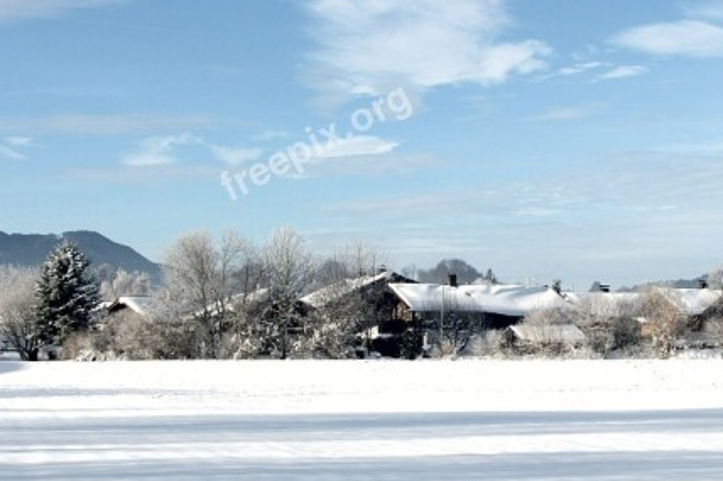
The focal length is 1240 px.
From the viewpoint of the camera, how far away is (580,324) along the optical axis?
7611 centimetres

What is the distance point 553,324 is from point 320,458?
60.9 m

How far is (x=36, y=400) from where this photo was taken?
3340 cm

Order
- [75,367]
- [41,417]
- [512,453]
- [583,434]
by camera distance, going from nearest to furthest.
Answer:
[512,453] → [583,434] → [41,417] → [75,367]

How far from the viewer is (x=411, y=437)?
66.5 ft

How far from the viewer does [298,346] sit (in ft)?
233

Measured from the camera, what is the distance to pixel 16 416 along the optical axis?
26148mm

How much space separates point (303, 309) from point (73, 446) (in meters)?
55.2

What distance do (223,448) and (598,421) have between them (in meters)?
8.53

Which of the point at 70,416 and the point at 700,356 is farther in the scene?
the point at 700,356

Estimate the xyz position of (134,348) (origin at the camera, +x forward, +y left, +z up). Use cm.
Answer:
(7350, 1347, -641)

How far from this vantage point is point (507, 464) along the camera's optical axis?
16.0 metres

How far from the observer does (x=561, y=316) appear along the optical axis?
7941 cm

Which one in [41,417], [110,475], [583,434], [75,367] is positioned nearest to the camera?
[110,475]

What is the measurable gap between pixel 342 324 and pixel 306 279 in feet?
25.7

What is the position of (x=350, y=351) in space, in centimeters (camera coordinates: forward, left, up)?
(7119, 64, -640)

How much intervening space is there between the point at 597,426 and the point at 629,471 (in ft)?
23.9

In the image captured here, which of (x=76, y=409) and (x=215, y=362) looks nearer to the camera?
(x=76, y=409)

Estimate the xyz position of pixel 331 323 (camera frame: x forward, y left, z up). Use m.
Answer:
(70.69, 1.69, -4.72)

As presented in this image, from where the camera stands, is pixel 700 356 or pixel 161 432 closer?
pixel 161 432

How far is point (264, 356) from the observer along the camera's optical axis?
71302 millimetres

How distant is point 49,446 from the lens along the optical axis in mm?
18622

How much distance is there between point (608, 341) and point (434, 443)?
54.8 meters
